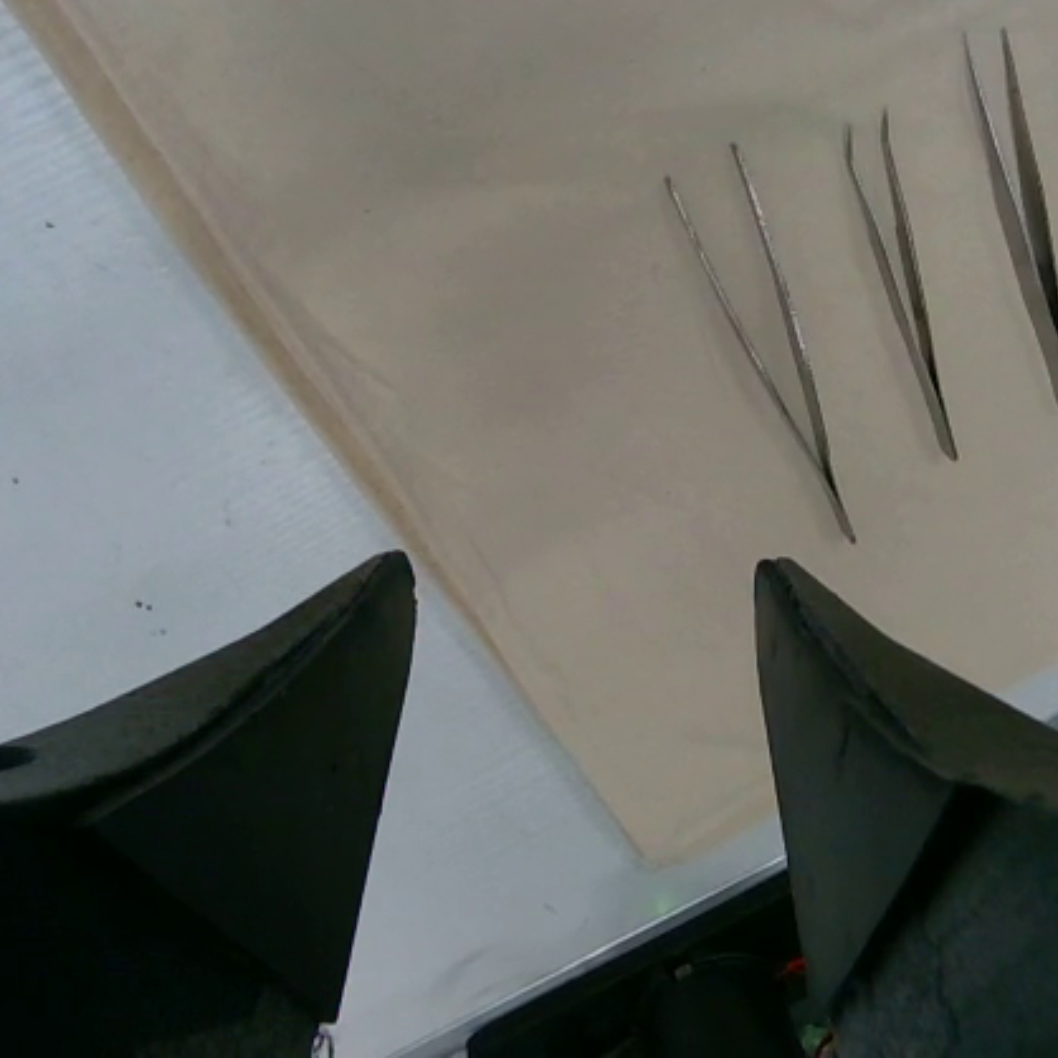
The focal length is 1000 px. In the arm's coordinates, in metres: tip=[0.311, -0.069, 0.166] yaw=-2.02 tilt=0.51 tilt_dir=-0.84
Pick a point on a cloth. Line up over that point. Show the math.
Cloth: pixel (403, 127)
Where the gripper would land: (500, 312)
Gap right in the picture ≈ -0.023 m
Gap up in the picture ≈ 0.051 m
Picture right, in the arm's axes = (cos(yaw), sin(yaw)) = (cos(-2.02), sin(-2.02)) = (-0.434, -0.901)
Picture up, in the arm's axes = (-sin(yaw), cos(yaw)) = (0.901, -0.434)
Move = gap right · picture right + gap up · picture up = -0.023 · (-0.434, -0.901) + 0.051 · (0.901, -0.434) = (0.056, -0.001) m
Goal = tip + move = (0.311, -0.069) + (0.056, -0.001) = (0.367, -0.070) m
Distance to move = √(0.056² + (-0.001)²) = 0.056 m
Lined up already (within 0.02 m)? 0.056 ≥ 0.02, so no
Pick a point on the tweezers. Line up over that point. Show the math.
Tweezers: pixel (813, 449)
Where the gripper would land: (500, 312)
Gap right in the picture ≈ 0.099 m
Gap up in the picture ≈ -0.052 m
Picture right, in the arm's axes = (cos(yaw), sin(yaw)) = (cos(-2.02), sin(-2.02)) = (-0.434, -0.901)
Picture up, in the arm's axes = (-sin(yaw), cos(yaw)) = (0.901, -0.434)
Move = gap right · picture right + gap up · picture up = 0.099 · (-0.434, -0.901) + (-0.052) · (0.901, -0.434) = (-0.090, -0.067) m
Goal = tip + move = (0.311, -0.069) + (-0.090, -0.067) = (0.221, -0.136) m
Distance to move = √((-0.090)² + (-0.067)²) = 0.112 m
Lined up already (within 0.02 m)? 0.112 ≥ 0.02, so no
